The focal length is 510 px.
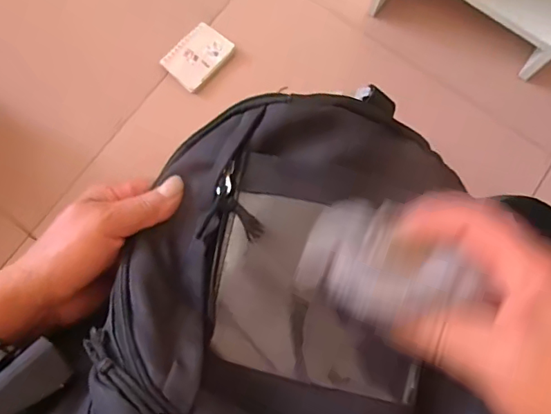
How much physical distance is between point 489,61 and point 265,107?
0.685m

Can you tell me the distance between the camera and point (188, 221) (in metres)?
0.333

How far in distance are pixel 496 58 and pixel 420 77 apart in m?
0.124

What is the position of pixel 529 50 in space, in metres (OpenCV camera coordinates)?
(0.422, -0.260, 0.871)

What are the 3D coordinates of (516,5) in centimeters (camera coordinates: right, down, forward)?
(39.6, -33.1, 86.0)

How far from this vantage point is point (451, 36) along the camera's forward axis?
0.889 m

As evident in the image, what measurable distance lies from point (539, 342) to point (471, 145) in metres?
0.738

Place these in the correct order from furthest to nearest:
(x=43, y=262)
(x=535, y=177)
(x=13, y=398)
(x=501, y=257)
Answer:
1. (x=535, y=177)
2. (x=43, y=262)
3. (x=13, y=398)
4. (x=501, y=257)

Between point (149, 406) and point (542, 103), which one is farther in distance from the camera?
point (542, 103)

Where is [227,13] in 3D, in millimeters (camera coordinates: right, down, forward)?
(-83, -331, 867)

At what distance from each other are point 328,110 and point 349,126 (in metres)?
0.017

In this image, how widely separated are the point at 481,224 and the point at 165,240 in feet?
0.608

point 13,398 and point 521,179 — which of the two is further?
point 521,179

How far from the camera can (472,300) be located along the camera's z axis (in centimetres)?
23.7

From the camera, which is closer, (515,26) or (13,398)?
(13,398)

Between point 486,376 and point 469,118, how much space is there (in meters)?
0.750

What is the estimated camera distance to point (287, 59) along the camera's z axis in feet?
2.925

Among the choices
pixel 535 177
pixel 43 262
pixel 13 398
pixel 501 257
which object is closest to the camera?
pixel 501 257

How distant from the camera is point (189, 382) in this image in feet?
0.839

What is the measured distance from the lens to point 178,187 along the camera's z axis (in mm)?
337

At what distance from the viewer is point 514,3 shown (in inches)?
33.88

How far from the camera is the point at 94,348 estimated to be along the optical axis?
0.885 ft

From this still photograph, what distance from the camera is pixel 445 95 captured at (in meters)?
0.900
